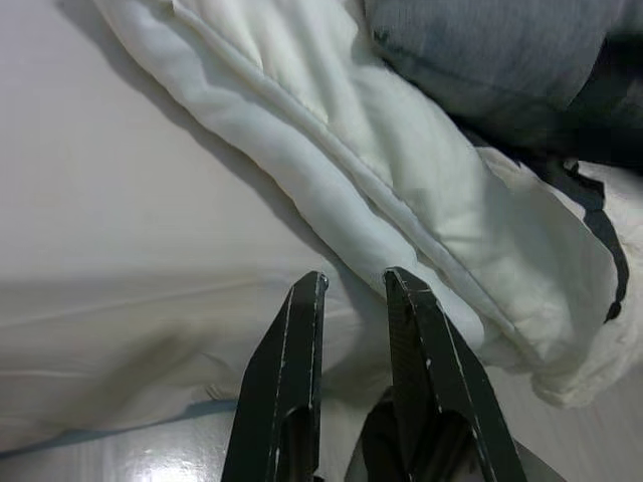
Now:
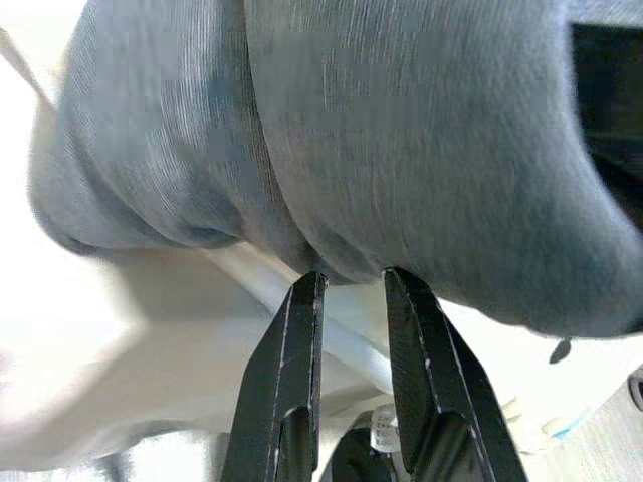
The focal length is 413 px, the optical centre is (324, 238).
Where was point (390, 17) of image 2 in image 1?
out of view
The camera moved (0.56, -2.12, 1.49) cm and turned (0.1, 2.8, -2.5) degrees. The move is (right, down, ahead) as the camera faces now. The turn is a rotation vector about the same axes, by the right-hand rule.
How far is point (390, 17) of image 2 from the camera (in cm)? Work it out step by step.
Match in image 1: out of view, so can't triangulate
Depth by eye ~ 6.1 cm
